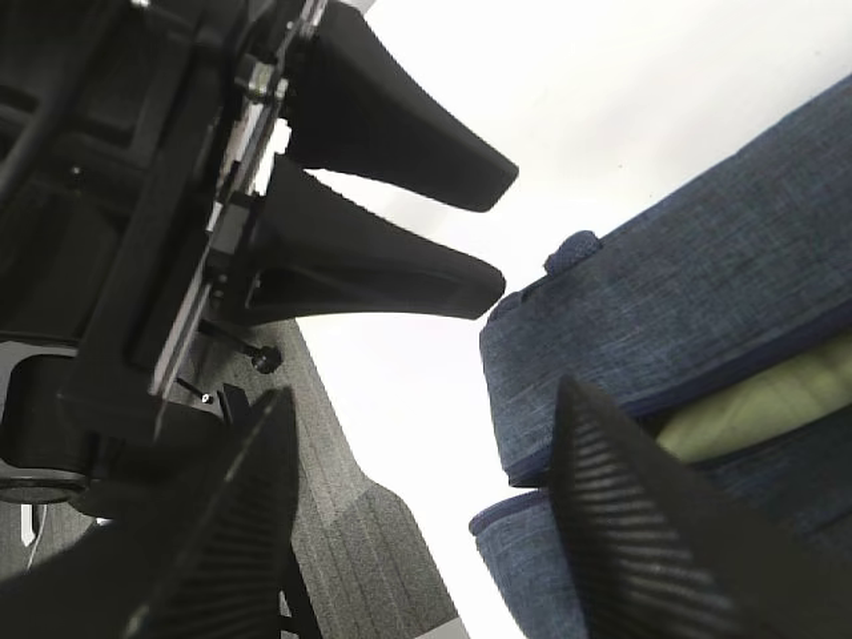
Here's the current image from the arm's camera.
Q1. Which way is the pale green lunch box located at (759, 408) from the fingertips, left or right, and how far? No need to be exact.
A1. 0.09 meters to the right.

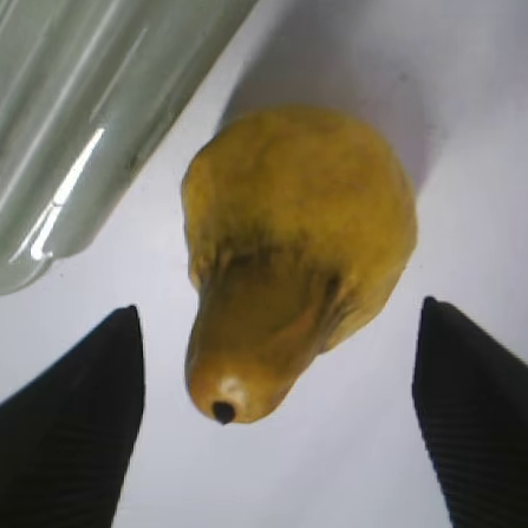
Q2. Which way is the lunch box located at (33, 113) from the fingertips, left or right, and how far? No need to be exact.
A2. 0.06 meters to the left.

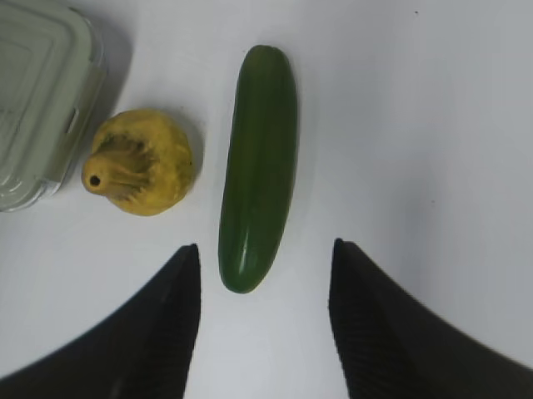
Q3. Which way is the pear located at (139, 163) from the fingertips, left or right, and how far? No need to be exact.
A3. 0.08 meters to the left.

